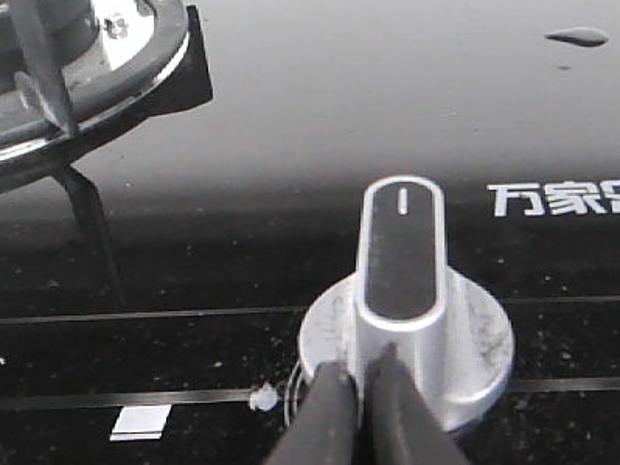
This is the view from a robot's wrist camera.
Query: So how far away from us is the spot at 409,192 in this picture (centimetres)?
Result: Maybe 13.4 cm.
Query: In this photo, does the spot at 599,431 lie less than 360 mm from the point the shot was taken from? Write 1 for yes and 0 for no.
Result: 1
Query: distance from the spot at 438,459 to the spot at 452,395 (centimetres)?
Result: Somewhere around 5.0 cm.
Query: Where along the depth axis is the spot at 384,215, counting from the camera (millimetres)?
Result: 130 mm.
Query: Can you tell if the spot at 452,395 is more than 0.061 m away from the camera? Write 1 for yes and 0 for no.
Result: 1
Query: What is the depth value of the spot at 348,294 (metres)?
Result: Its depth is about 0.146 m.
